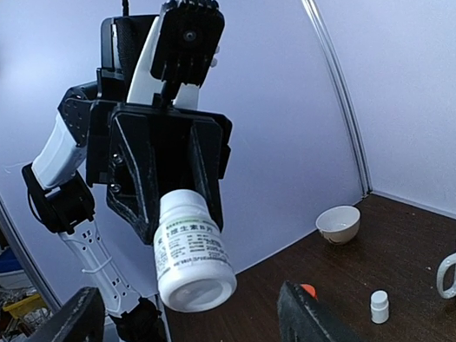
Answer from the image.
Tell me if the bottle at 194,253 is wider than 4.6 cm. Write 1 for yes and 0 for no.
0
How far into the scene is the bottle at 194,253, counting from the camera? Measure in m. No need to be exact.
I'd say 0.10 m.
